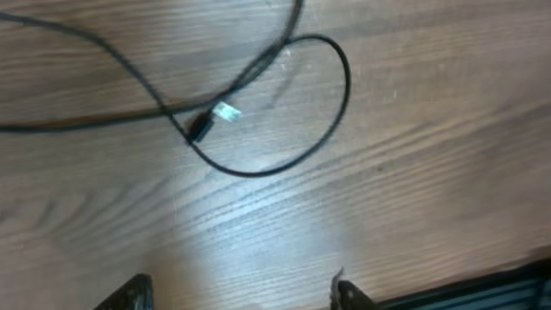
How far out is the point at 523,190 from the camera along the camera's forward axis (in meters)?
0.40

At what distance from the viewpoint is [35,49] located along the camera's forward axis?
0.790ft

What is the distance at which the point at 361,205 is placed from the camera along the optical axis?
0.36m

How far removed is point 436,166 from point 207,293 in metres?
0.25

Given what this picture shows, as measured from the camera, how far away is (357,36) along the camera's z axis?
0.29 meters

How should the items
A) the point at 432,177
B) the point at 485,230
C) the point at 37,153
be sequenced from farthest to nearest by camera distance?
the point at 485,230, the point at 432,177, the point at 37,153

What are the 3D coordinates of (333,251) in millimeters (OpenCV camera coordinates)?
(57, 95, 375)

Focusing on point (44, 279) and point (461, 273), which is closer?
point (44, 279)

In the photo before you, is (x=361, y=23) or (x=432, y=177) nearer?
(x=361, y=23)

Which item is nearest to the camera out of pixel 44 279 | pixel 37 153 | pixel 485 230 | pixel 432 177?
pixel 37 153

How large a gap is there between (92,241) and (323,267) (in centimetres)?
21.9

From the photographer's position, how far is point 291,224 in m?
0.35

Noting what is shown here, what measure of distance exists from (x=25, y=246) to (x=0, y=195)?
0.05m

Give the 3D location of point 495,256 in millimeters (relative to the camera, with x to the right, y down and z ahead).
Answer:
(242, 113, 431)

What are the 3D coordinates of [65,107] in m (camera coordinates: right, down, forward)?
(-0.150, -0.034, 0.261)

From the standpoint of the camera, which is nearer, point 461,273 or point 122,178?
point 122,178

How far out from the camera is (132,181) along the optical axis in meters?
0.30

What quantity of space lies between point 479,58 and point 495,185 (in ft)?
0.45

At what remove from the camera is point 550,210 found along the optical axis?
0.42 metres

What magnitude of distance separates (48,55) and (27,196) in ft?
0.37

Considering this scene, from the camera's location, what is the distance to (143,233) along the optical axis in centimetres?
31.8

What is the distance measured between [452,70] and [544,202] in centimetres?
20.1

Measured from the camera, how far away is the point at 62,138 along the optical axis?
10.57 inches
